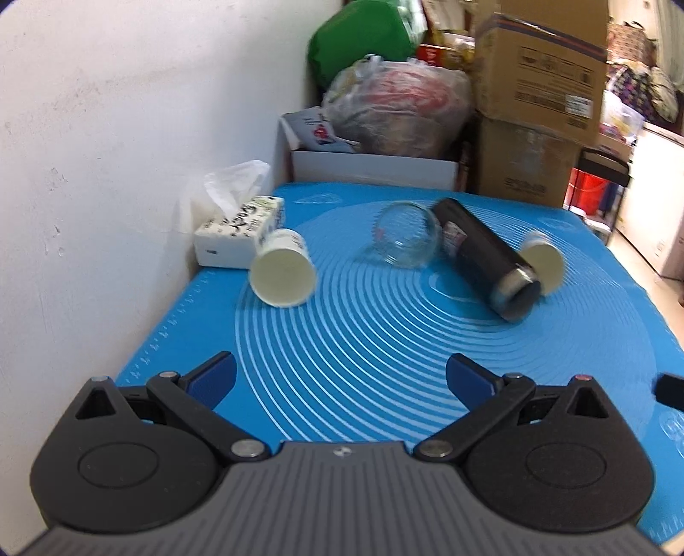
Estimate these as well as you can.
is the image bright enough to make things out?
Yes, the scene is well lit and the main objects are easy to see.

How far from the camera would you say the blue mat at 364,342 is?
Roughly 30 cm.

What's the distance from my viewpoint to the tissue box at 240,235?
That's 37 cm.

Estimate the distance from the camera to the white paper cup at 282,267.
Somewhere near 32 cm.

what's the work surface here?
It's a tabletop with a blue covering patterned with pale concentric curved lines.

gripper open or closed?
It's open, with a wide gap between the two fingers.

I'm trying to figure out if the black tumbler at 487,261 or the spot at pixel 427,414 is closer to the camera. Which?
Should be the spot at pixel 427,414.

